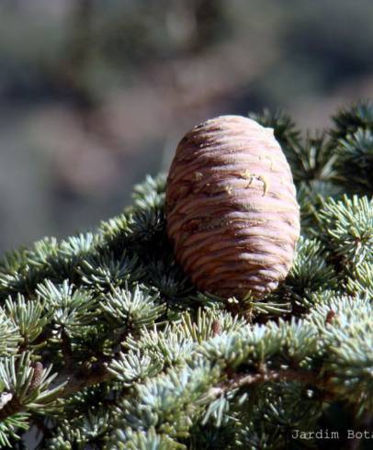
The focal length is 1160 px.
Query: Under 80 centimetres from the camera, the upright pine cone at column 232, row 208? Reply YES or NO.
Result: YES
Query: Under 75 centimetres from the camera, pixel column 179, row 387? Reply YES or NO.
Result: YES
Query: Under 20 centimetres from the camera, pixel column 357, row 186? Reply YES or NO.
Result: NO
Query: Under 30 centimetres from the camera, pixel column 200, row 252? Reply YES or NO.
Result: NO
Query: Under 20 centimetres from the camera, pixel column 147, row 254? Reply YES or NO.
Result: NO
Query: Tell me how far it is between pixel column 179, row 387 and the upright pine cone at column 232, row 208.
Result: 103 millimetres
